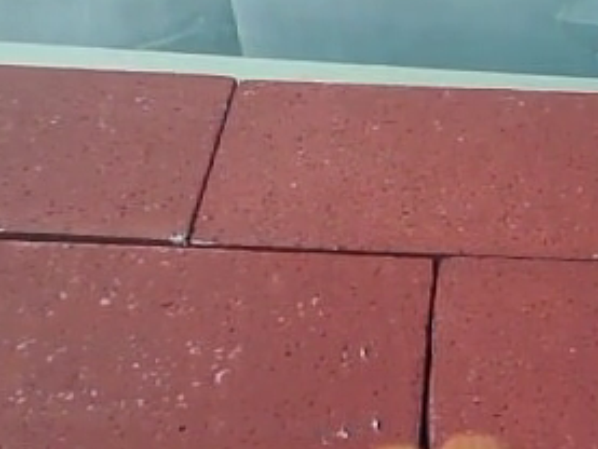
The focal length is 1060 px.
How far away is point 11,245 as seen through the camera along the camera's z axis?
0.498 metres

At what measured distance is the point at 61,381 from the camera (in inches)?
17.41

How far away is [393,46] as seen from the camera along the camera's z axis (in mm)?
683

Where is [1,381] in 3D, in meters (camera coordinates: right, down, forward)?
(-0.117, 0.062, 0.445)

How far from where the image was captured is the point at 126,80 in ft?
1.876

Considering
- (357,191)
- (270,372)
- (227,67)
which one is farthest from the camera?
(227,67)

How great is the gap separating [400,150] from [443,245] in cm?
6.7

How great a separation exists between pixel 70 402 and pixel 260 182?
137 mm

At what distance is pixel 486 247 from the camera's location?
0.469 metres

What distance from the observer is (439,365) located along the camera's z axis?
0.426m

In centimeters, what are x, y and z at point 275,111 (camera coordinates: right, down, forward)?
(-1.2, -5.7, 54.6)

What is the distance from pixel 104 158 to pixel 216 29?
200 mm

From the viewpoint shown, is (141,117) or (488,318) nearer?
(488,318)

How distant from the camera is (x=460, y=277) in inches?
18.01

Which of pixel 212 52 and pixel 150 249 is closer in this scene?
pixel 150 249

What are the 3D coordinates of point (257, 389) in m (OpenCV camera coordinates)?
(-0.016, 0.066, 0.429)

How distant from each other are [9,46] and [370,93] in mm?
260

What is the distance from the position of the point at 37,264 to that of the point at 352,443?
0.559 feet

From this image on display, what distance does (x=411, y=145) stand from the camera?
1.704ft

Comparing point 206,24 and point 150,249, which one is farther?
point 206,24

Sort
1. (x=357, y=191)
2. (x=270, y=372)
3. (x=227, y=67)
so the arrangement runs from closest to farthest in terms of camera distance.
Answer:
(x=270, y=372) < (x=357, y=191) < (x=227, y=67)

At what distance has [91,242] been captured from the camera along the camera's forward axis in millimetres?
496

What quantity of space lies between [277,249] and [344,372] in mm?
76
